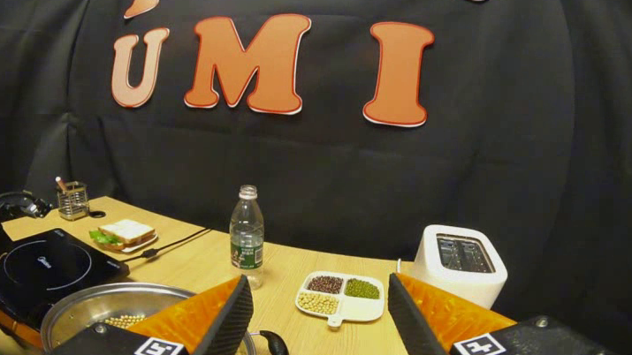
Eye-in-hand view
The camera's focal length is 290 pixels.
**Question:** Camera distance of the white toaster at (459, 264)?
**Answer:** 13.1 in from the camera.

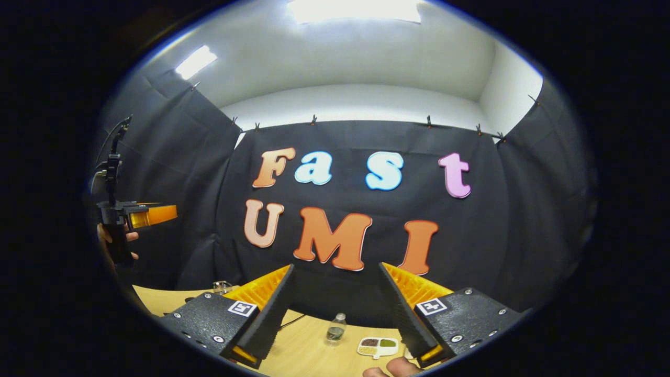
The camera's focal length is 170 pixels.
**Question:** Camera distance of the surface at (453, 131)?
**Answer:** 31.4 in from the camera.

